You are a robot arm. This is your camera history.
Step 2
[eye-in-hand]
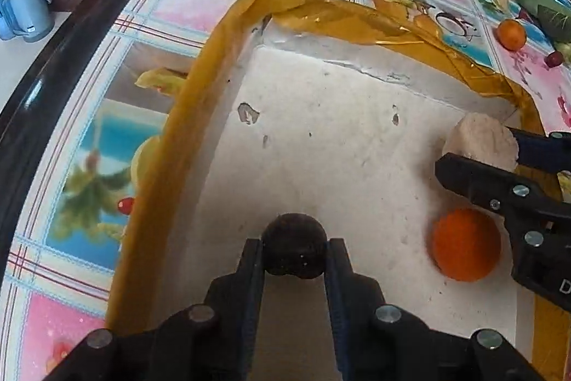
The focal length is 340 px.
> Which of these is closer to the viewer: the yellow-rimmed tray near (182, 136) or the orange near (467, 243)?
The yellow-rimmed tray
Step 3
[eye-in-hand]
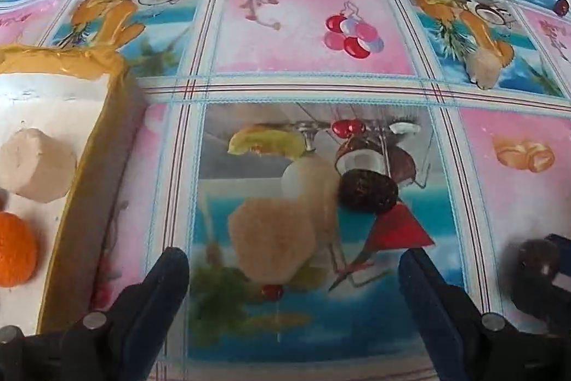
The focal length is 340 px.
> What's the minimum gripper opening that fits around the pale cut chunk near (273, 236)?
1.1 inches
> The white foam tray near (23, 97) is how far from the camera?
6.5 inches
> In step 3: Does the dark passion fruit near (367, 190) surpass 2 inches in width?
No
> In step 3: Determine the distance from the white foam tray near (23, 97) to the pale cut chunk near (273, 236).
7.4 inches
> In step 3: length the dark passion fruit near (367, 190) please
1.0 inches
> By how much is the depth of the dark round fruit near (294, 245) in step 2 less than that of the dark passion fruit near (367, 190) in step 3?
1.0 inches
